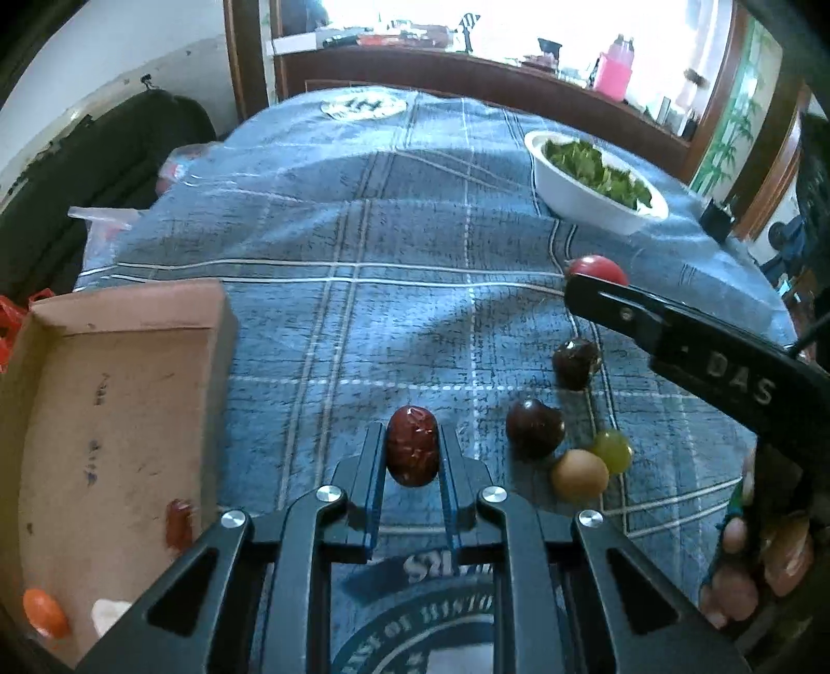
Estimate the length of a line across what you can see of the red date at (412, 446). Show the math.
Actual span: about 3.1 cm
Opposite edges: (411, 405), (414, 487)
Span in the image = sqrt((414 - 411)^2 + (487 - 405)^2) = 82 px
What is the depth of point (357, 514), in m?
0.07
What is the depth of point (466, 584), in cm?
11.0
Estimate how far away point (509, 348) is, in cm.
17.5
